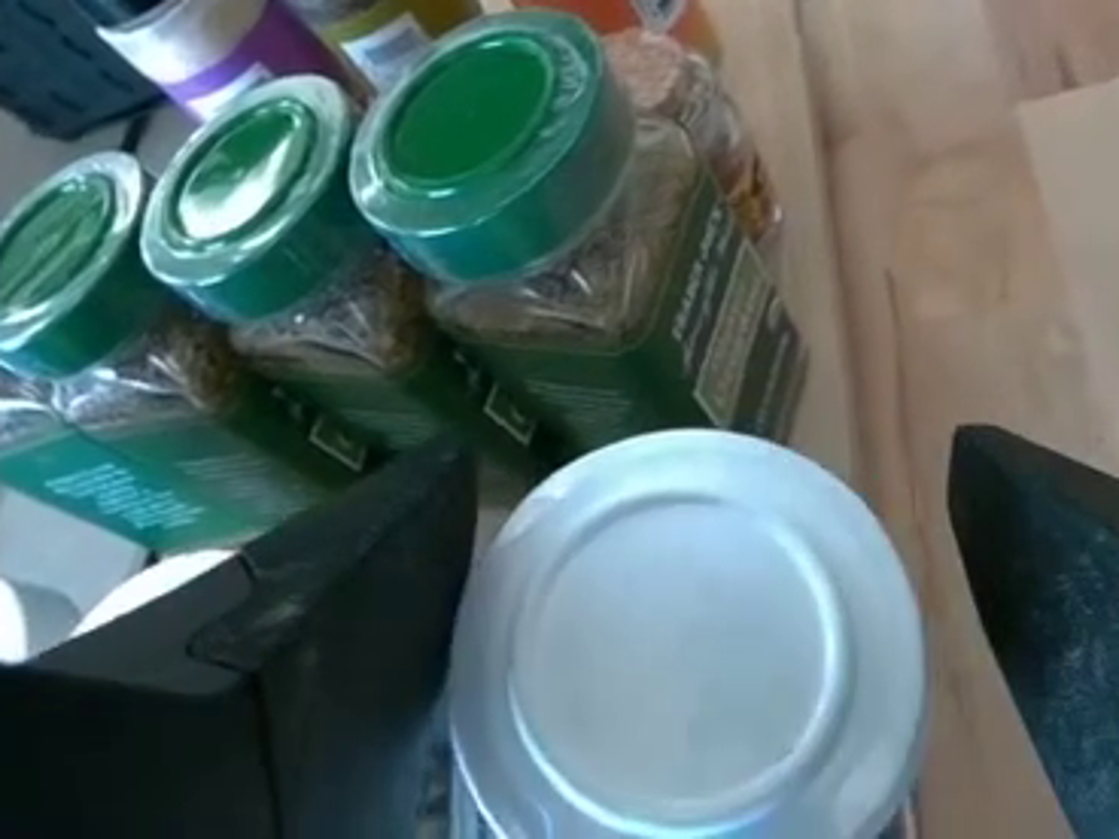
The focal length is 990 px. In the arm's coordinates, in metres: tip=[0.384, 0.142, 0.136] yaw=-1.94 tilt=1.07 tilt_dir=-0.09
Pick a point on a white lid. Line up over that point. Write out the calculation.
White lid: at (564, 661)
Going straight down, the gripper lands at: (969, 750)
Gap right in the picture ≈ -0.009 m
Gap up in the picture ≈ -0.025 m (measured in the arm's xy plane; from this camera angle, the point appears above the landing spot)
Picture right, in the arm's axes = (cos(yaw), sin(yaw)) = (cos(-1.94), sin(-1.94)) = (-0.361, -0.933)
Picture up, in the arm's axes = (-sin(yaw), cos(yaw)) = (0.933, -0.361)
Move = gap right · picture right + gap up · picture up = -0.009 · (-0.361, -0.933) + (-0.025) · (0.933, -0.361) = (-0.020, 0.017) m
New position = tip + move = (0.384, 0.142) + (-0.020, 0.017) = (0.364, 0.159) m
Distance to move = √((-0.020)² + 0.017²) = 0.026 m
Already lined up (within 0.02 m)? 0.026 ≥ 0.02, so no
